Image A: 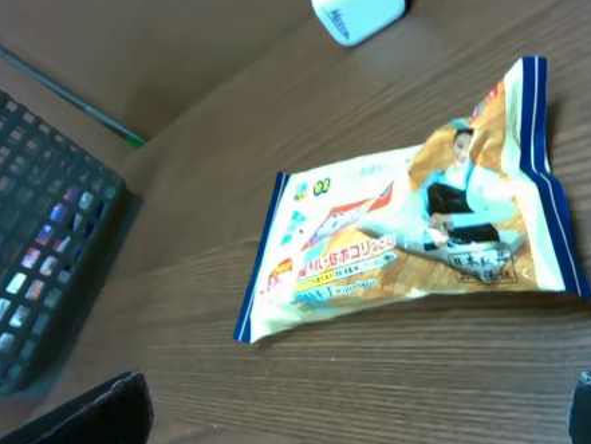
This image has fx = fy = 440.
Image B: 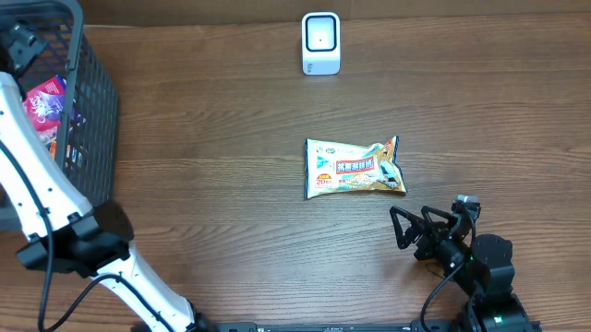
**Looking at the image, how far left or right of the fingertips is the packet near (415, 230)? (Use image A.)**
Close to 2.6 centimetres to the right.

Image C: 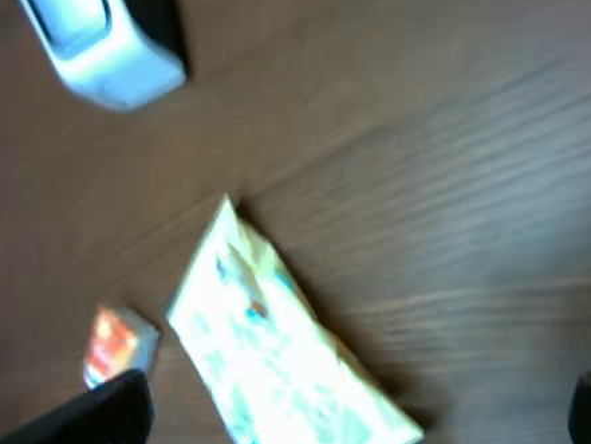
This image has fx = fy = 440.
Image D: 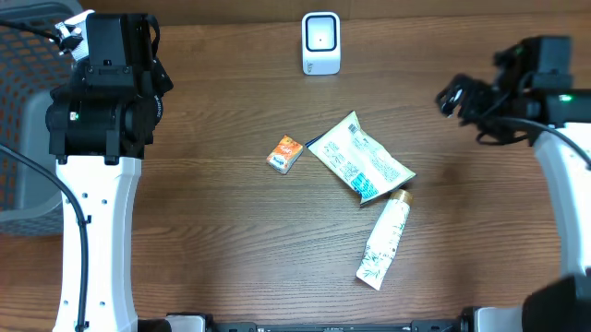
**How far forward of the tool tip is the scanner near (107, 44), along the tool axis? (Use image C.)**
The scanner near (107, 44) is 28.4 centimetres ahead.

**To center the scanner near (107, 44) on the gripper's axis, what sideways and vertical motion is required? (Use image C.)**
Adjust 19.1 centimetres to the left and 6.7 centimetres up.

